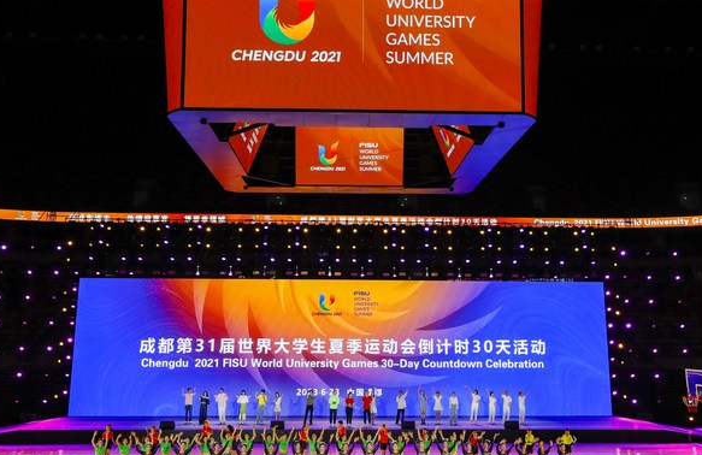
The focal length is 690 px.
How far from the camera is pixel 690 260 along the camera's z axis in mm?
33910

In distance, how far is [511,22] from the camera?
7.30m

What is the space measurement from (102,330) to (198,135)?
24.2 m

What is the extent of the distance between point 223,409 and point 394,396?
23.6 feet

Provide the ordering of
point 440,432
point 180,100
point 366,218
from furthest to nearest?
point 366,218, point 440,432, point 180,100

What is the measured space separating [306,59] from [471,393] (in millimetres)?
25020

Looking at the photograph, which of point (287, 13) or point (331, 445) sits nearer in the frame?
point (287, 13)

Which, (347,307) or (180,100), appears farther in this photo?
(347,307)

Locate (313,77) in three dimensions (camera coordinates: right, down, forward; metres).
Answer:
(-0.39, -1.56, 7.13)

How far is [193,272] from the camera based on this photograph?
99.8ft

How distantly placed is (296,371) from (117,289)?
8520 mm

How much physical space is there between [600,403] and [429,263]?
9.42m

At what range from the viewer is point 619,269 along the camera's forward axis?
3147 centimetres

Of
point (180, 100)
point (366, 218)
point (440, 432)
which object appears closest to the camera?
point (180, 100)

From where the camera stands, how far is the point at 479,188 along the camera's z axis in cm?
3422

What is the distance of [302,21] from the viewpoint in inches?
279

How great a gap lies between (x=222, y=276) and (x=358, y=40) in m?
24.2

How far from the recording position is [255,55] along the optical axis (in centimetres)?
710

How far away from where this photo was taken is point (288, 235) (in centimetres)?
2988

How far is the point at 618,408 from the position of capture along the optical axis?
30468 mm

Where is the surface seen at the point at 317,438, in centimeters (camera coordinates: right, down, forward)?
(-99, 616, 2056)

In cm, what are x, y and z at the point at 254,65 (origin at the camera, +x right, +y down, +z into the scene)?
(-100, -168, 709)

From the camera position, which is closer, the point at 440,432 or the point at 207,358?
the point at 440,432
